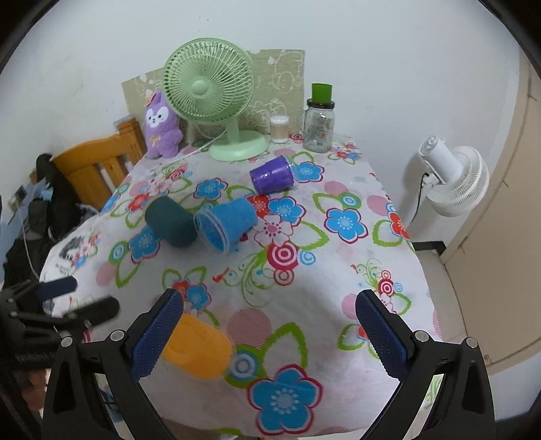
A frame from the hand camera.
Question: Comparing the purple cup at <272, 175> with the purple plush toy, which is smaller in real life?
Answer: purple cup

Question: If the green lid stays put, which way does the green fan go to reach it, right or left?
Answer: right

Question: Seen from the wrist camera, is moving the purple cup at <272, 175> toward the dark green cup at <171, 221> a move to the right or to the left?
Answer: left

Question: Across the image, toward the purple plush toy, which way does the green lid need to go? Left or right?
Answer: left

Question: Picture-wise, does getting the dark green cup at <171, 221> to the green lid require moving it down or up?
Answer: up

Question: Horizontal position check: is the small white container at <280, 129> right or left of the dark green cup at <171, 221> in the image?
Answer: right

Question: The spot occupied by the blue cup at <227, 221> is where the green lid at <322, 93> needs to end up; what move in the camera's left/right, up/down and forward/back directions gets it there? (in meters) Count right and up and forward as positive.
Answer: -0.189, -0.323, -0.123

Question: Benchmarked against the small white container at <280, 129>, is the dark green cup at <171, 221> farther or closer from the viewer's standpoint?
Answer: closer

